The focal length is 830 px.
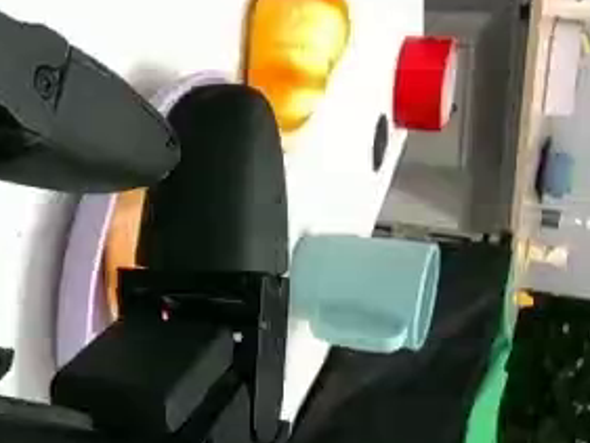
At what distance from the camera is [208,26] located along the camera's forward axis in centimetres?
41.4

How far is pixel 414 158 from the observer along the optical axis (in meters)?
2.364

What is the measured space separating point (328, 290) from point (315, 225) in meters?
0.075

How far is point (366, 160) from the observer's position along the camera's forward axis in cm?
78.1

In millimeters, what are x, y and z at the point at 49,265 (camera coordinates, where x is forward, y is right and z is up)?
(303, -93, -17)

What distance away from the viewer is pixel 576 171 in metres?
2.552

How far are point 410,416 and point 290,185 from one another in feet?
2.058

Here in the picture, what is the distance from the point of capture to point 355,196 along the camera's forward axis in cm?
76.6

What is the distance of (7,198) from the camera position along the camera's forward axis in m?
0.273

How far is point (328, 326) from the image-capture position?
58.8 centimetres

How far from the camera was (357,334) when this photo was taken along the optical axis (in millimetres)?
580

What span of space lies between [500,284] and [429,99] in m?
0.482

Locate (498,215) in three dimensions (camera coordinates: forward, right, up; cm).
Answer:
(234.8, 53.9, 1.3)

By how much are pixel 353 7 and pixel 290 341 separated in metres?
0.263

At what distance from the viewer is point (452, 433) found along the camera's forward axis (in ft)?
3.565

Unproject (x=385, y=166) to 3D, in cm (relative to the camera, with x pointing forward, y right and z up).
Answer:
(86.7, 8.8, 5.4)

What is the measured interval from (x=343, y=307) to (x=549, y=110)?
180.2 centimetres

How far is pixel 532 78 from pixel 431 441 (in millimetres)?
1205
